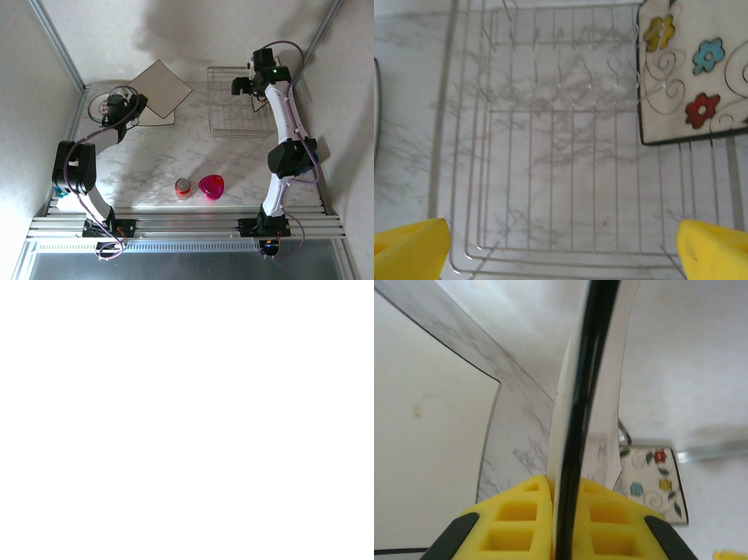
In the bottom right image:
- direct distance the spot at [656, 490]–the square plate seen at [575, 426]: 64 centimeters
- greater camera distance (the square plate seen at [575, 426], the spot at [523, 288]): the spot at [523, 288]
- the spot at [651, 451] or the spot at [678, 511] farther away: the spot at [651, 451]
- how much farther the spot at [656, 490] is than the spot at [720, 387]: 15 centimeters
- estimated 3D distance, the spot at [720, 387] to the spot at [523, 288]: 42 centimeters
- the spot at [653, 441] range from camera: 71 centimeters
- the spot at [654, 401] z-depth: 52 centimeters
